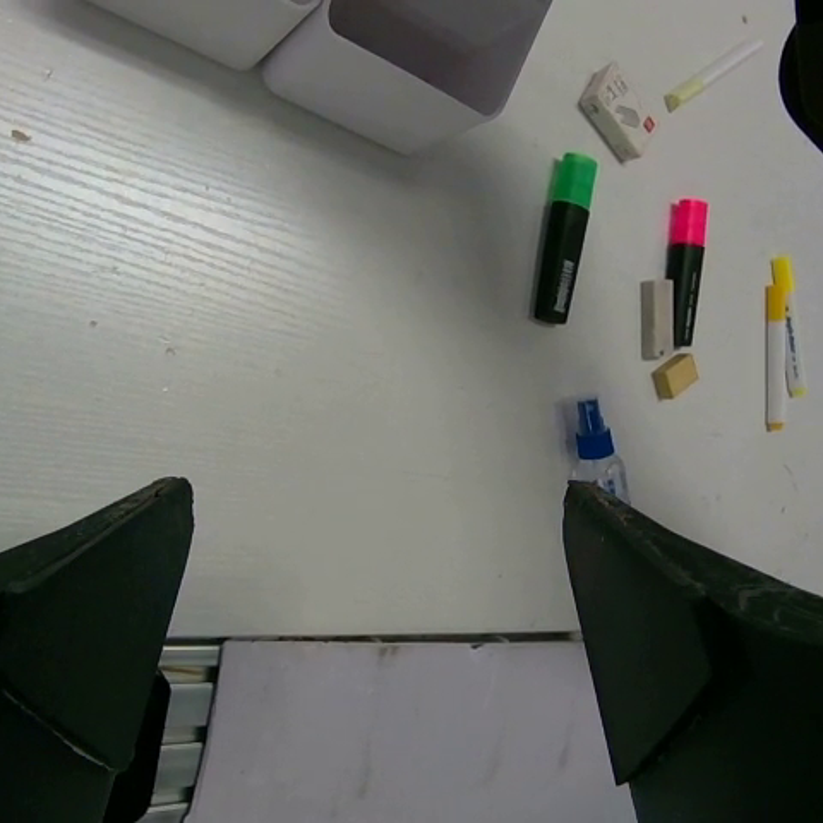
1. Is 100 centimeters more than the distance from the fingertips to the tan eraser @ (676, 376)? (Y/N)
Y
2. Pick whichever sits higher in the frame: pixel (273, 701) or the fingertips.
The fingertips
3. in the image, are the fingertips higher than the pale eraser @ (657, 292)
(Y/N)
N
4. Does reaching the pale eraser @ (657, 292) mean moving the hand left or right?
Right
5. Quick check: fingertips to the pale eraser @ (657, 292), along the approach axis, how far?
28.6 centimeters
